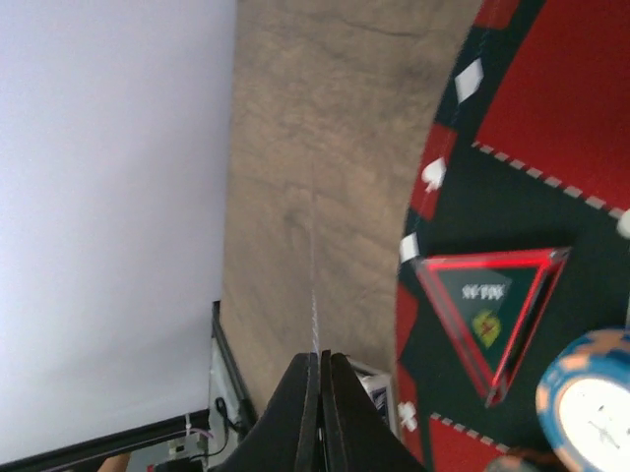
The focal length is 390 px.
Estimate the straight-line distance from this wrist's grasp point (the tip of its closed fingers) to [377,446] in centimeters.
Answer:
4.3

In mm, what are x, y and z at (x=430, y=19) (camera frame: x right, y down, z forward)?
(55, -102, 179)

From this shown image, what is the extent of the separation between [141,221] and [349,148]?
42.0 cm

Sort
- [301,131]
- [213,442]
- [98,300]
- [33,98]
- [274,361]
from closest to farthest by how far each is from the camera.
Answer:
[301,131] → [274,361] → [33,98] → [98,300] → [213,442]

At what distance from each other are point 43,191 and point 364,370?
475mm

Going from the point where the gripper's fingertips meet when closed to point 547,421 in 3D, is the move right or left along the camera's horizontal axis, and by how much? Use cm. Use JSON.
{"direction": "right", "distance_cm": 7.4}

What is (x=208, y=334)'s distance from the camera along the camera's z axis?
2.355 ft

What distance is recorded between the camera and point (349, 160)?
25.1 centimetres

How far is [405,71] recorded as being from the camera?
0.649 ft

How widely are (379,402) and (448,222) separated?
0.116 metres

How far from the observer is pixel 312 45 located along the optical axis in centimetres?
28.4

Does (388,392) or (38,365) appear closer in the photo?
(388,392)

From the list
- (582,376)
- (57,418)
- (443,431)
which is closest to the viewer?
(582,376)

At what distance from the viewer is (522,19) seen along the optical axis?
5.40 inches

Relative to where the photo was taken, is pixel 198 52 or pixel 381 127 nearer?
pixel 381 127

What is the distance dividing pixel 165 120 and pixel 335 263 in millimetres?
364

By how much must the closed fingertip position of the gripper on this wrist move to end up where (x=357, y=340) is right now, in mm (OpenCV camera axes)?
(29, 36, 163)

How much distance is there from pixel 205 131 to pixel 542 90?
1.584 feet

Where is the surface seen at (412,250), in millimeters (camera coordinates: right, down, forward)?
(52, 7, 199)

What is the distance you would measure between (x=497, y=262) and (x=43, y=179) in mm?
540

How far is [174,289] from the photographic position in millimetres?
641

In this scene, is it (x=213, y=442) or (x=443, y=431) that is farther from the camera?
(x=213, y=442)

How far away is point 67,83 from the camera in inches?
17.71

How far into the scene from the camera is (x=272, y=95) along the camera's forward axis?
361 millimetres

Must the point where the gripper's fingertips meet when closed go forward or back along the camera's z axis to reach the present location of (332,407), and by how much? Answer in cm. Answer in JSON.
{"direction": "back", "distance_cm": 2.9}

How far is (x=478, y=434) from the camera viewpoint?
170mm

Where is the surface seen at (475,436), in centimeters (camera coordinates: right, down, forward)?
(7.3, 9.0, 17.1)
